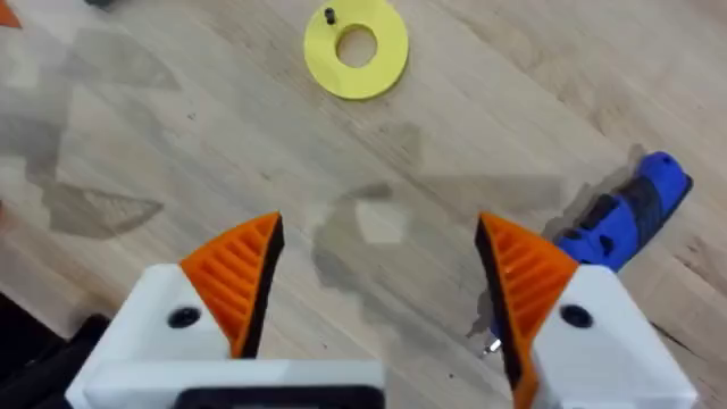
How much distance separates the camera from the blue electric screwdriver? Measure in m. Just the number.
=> 0.335
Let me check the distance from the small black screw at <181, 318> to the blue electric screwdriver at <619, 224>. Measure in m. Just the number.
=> 0.336
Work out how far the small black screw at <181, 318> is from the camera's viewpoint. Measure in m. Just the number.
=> 0.118
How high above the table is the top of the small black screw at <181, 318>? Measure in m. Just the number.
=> 0.265
